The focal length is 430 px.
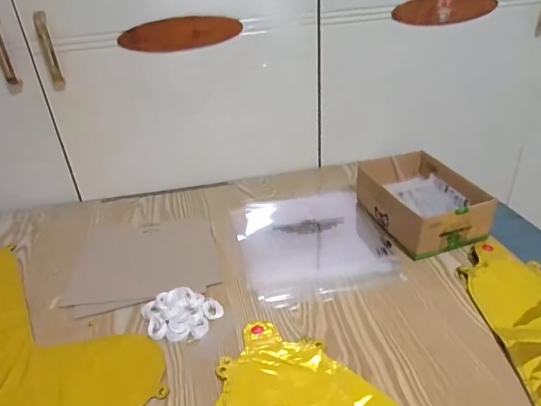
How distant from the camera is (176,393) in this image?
44.4 cm

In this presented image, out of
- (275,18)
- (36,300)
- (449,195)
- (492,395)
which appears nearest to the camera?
(492,395)

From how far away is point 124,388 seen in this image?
0.454 m

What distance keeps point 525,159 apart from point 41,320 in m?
1.404

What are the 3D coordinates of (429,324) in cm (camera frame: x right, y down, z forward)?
(18.6, 14.3, 50.7)

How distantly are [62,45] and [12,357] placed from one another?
46.3cm

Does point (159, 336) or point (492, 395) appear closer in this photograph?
point (492, 395)

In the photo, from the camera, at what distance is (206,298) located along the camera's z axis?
545 mm

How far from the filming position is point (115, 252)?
0.656 m

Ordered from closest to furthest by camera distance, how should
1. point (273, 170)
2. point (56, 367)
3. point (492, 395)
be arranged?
point (492, 395) < point (56, 367) < point (273, 170)

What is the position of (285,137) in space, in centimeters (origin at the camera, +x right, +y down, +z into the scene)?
(2.9, -12.8, 84.6)

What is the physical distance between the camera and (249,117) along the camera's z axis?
0.819 m

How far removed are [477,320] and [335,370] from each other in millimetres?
184

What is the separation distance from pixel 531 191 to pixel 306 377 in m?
1.279

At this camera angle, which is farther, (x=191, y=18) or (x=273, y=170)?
(x=273, y=170)

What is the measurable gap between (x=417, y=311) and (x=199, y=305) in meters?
0.268

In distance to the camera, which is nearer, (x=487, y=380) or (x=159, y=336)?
(x=487, y=380)

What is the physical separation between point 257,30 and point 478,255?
0.507 m

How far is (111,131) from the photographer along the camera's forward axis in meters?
0.751

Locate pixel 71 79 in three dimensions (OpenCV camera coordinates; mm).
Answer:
(-322, -201, 699)

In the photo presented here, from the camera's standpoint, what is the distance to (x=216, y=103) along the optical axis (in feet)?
2.592

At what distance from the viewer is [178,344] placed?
495 mm

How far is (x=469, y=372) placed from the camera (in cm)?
44.7
